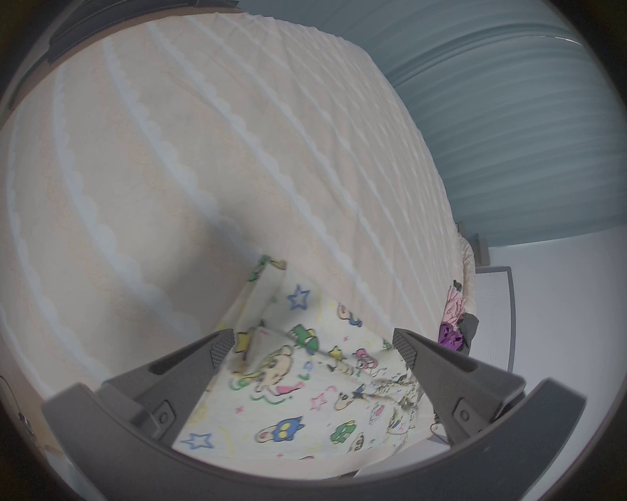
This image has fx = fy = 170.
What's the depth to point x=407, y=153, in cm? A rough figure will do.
46 centimetres from the camera.
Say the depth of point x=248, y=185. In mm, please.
That's 144 millimetres.
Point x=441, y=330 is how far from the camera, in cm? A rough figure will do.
It's roughly 50 centimetres from the lens.
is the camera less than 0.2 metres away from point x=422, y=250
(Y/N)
N
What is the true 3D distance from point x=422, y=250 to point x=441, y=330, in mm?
The distance is about 358 millimetres.
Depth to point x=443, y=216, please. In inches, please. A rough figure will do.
I'd estimate 28 inches.
